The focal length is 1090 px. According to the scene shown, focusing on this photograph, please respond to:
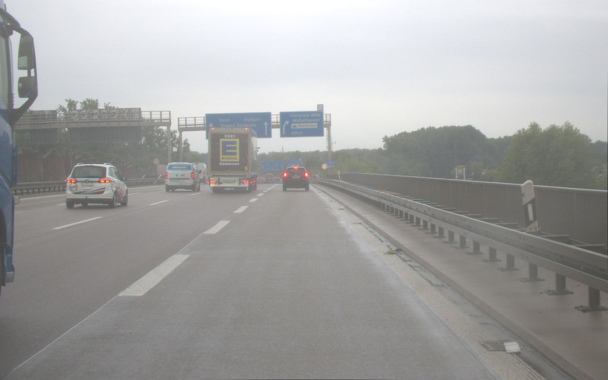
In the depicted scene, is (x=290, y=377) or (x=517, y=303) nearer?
(x=290, y=377)

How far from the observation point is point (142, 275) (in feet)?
49.5

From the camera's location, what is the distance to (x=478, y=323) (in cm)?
1053

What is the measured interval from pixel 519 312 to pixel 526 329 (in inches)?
44.5

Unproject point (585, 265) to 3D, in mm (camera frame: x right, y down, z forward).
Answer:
(2465, 687, 9436)

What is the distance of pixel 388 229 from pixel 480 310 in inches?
528

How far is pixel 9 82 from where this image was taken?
967 centimetres

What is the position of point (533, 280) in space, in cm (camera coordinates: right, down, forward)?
(284, 114, 1332)

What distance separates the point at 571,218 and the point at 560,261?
4.31 metres

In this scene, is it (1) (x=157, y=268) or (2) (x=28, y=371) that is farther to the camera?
(1) (x=157, y=268)

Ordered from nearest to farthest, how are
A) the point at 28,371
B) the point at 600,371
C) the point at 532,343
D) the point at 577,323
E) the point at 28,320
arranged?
the point at 600,371 < the point at 28,371 < the point at 532,343 < the point at 577,323 < the point at 28,320

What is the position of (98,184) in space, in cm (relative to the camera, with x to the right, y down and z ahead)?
(-717, -5, 3831)

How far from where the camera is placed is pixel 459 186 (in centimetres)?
2586

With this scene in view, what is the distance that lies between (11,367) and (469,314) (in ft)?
16.4

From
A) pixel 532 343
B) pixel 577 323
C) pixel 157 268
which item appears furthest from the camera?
pixel 157 268

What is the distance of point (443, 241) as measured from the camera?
66.8 ft

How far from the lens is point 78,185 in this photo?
38237 millimetres

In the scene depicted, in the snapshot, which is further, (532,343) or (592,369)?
(532,343)

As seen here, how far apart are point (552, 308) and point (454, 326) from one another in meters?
1.13

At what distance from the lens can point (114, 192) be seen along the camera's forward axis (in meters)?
38.5

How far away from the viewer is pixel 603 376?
24.7 ft

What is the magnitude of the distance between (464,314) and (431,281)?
3338 mm

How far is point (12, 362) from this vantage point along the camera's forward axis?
8.59 meters
